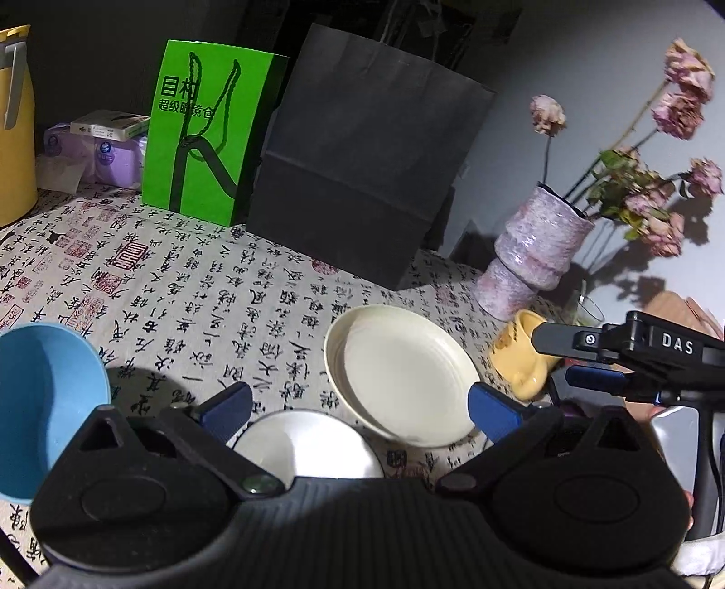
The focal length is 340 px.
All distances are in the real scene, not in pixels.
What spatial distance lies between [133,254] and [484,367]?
0.527 meters

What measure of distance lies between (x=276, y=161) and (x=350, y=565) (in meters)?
0.483

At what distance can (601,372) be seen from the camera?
0.230 m

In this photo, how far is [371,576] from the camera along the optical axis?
3.7cm

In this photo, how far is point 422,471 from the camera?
1.020 feet

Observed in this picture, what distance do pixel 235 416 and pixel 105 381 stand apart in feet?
0.483

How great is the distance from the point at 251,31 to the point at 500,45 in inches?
105.73

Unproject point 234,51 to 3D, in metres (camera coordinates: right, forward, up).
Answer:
(-0.170, 0.340, 0.336)

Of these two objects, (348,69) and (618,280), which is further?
(618,280)

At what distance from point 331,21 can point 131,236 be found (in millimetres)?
4490

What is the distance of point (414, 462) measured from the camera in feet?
1.040

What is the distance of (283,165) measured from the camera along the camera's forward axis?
44.5cm

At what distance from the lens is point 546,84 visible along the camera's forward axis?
1.113 m

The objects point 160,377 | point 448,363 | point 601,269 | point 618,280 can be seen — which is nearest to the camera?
point 160,377

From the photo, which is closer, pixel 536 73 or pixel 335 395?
pixel 335 395

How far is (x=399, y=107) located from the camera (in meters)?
0.382

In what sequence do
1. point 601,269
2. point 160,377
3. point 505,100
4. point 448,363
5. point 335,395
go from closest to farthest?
point 160,377 < point 335,395 < point 448,363 < point 601,269 < point 505,100

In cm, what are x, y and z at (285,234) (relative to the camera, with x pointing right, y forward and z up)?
(-11.5, 50.5, 10.3)

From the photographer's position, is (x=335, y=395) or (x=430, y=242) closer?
(x=335, y=395)

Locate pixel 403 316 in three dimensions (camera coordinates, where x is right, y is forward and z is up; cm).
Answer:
(5.7, 45.6, -2.1)

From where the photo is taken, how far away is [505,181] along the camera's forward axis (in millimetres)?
1343

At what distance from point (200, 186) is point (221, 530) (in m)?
0.520

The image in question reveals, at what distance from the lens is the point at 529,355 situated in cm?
42.7
